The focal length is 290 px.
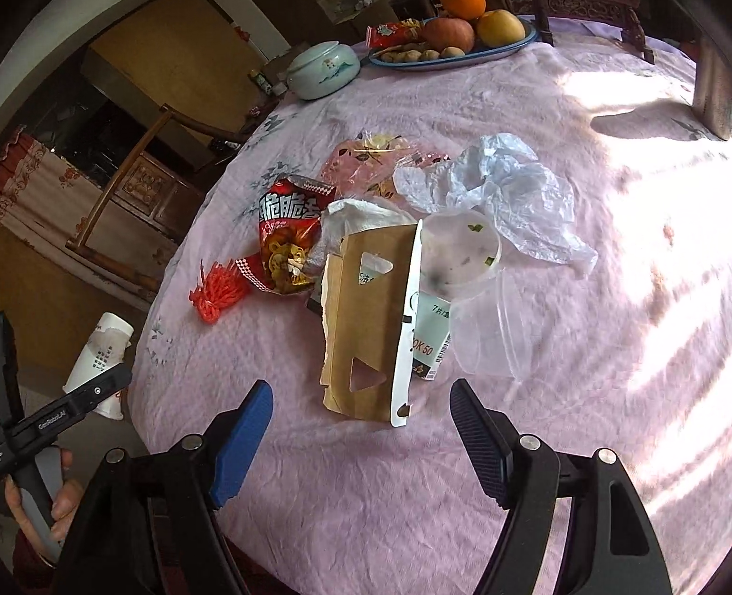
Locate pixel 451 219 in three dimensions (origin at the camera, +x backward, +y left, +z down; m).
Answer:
(-0.177, -0.055, -0.050)

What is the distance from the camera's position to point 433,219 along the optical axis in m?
0.182

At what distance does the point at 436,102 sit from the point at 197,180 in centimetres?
208.2

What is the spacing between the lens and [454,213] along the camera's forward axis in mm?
177

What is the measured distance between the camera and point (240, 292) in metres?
0.266

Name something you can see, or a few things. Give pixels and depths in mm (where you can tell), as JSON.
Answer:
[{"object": "lidded ceramic bowl", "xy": [321, 70], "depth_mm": 384}, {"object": "crumpled plastic bag", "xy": [499, 194], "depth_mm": 177}, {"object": "clear plastic tub", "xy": [461, 256]}, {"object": "red snack bag", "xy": [286, 241], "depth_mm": 218}, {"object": "fruit plate", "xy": [456, 61]}, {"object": "red net tuft", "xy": [214, 294]}]

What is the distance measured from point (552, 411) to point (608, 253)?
11.0 centimetres

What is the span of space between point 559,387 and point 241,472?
6.12 inches

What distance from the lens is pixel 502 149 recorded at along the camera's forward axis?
6.88 inches

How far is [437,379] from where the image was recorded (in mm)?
165

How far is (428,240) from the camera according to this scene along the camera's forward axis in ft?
0.609

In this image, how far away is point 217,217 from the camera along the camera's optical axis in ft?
1.224

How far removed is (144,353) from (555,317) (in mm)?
449

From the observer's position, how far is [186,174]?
1.793 metres

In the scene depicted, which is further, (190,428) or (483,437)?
(190,428)

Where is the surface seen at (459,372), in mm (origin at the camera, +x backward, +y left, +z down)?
(-161, -55, 43)

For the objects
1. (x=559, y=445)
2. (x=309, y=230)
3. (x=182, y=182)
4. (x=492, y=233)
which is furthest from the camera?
(x=182, y=182)

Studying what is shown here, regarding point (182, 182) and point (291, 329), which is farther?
point (182, 182)
